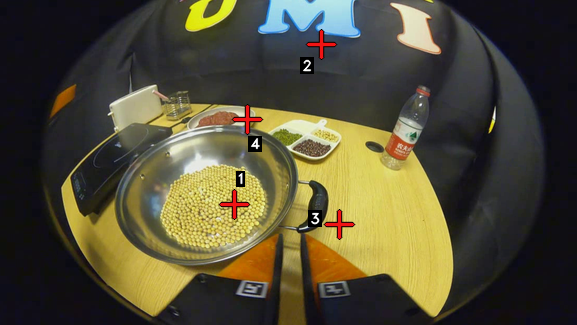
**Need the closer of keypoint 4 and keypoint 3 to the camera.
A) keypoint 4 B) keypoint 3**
B

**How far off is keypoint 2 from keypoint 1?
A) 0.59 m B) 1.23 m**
A

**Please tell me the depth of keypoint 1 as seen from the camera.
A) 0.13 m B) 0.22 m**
B

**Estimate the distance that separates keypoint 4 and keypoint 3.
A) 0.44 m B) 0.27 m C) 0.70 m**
A

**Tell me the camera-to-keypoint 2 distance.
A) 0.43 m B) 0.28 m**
A

